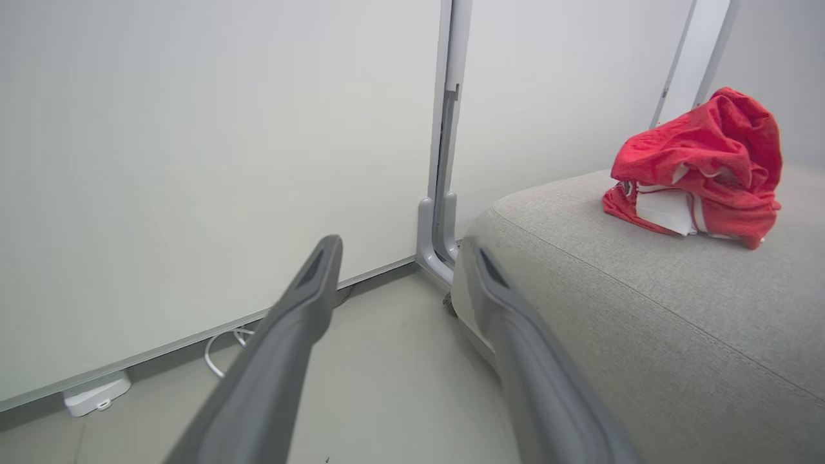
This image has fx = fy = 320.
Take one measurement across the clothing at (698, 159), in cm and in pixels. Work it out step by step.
True size ≈ 16.6 cm
Endpoints: (685, 235), (710, 98)
Size in the image = sqrt((710 - 685)^2 + (235 - 98)^2) = 139 px
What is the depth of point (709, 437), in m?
0.27
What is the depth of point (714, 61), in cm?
105.6
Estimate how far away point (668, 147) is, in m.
0.39
